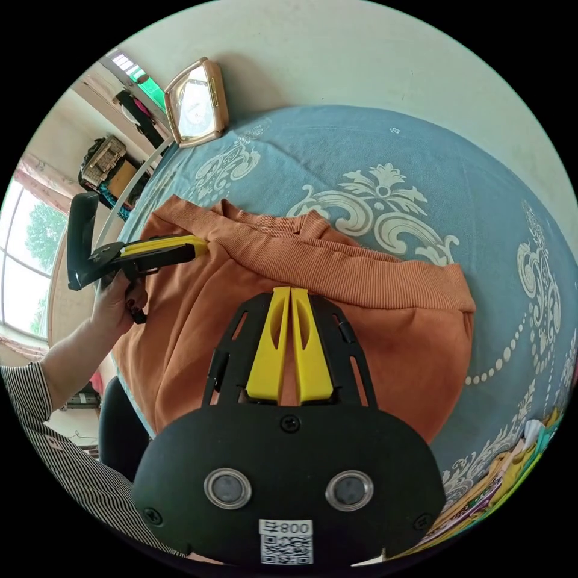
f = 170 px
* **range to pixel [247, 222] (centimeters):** 24
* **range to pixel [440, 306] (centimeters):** 11
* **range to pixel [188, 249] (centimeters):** 18
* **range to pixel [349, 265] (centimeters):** 16
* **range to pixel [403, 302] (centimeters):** 13
